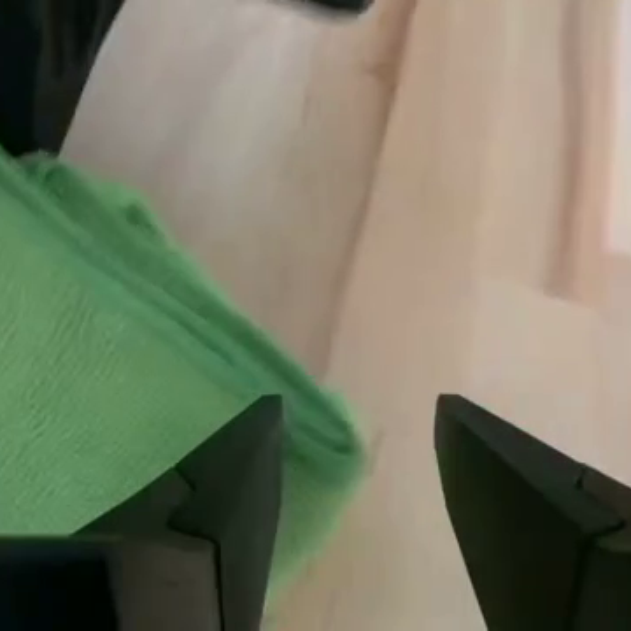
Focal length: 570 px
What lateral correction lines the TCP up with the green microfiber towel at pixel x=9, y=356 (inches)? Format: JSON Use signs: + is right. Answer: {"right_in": -3.5}
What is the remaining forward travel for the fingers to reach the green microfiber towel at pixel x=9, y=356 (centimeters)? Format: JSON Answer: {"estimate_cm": 3.4}
